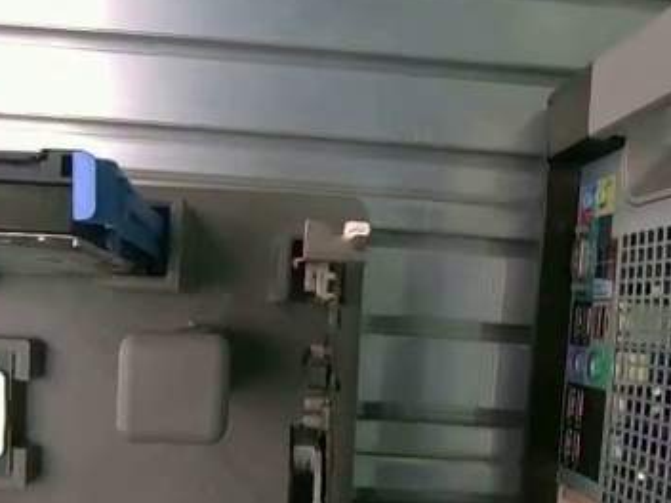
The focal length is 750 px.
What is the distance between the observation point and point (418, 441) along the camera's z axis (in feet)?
1.13

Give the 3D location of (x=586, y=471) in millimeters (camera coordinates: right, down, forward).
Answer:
(103, 91, 309)

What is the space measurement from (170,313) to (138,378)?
0.14 metres

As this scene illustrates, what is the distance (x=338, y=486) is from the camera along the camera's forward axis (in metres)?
0.33

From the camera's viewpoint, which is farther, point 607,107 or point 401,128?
point 401,128

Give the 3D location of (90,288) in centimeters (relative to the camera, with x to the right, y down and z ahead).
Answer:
(-10.9, 1.6, 32.7)

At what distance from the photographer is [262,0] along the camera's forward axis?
0.35m

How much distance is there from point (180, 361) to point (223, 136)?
174 millimetres

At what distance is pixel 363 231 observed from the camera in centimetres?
22.0

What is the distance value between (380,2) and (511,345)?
169mm

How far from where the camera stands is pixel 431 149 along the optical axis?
357 mm

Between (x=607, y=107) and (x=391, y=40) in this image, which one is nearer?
(x=607, y=107)

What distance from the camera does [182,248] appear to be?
300 millimetres

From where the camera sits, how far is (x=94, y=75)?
343 millimetres

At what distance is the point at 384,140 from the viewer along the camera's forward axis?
13.96 inches

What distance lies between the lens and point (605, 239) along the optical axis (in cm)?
31.5

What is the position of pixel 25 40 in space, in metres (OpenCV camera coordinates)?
(-0.141, -0.096, 0.342)

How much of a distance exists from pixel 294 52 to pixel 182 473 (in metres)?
0.20

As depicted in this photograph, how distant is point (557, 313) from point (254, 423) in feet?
0.47

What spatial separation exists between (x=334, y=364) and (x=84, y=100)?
0.575 feet
